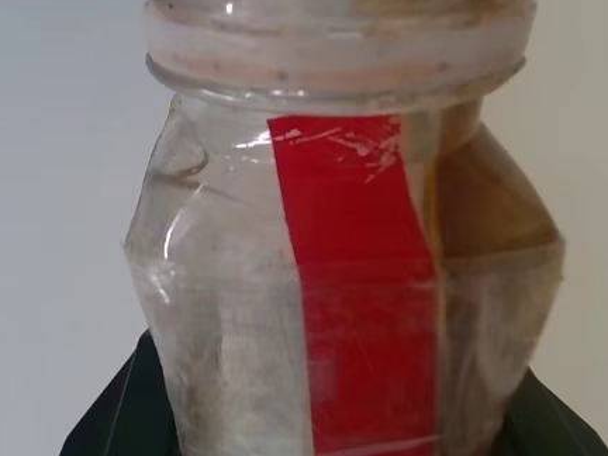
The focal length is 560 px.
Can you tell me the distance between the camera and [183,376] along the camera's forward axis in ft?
0.20

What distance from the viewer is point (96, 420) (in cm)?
6.4

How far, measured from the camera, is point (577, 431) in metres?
0.07

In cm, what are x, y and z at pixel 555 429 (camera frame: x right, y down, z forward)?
(2.9, 2.4, 6.5)

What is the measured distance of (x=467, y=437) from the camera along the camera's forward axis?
6.4 centimetres

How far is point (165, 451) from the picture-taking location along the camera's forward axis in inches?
2.34

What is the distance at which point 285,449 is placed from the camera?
0.197ft

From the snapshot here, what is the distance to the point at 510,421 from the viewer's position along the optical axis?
0.07 m

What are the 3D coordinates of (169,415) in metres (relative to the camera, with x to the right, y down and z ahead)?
(-0.016, 0.022, 0.063)

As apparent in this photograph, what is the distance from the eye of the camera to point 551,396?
2.76 inches

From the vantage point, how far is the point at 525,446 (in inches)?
2.47

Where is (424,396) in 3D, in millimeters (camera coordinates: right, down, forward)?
(13, 18, 60)
